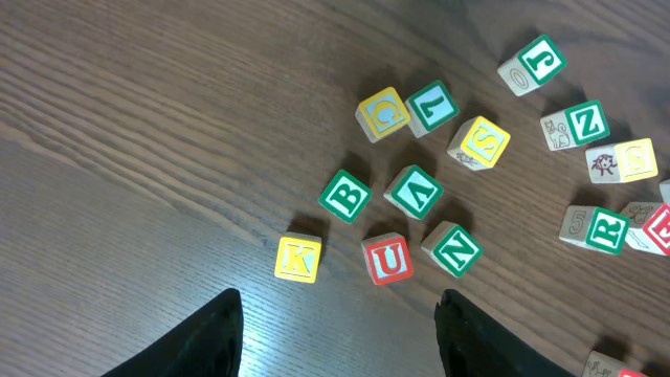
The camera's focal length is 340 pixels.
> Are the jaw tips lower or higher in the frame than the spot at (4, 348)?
higher
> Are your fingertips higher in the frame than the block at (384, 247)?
no
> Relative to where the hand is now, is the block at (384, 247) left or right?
right
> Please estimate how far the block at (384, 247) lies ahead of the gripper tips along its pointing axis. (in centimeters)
approx. 13.4cm
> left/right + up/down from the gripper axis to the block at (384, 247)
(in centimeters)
3.5cm to the right and 7.6cm down
